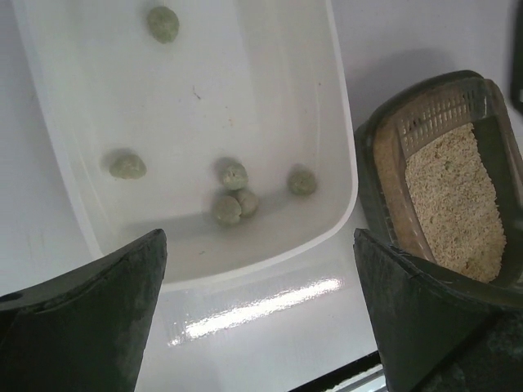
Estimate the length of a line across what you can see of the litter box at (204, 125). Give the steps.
Physical size: about 29.9 cm
Edge pixels: (54, 151), (348, 101)
Size in pixels = sqrt((348 - 54)^2 + (151 - 101)^2) = 298 px
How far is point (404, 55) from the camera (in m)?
0.477
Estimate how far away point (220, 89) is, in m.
0.366
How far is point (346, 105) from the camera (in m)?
0.342
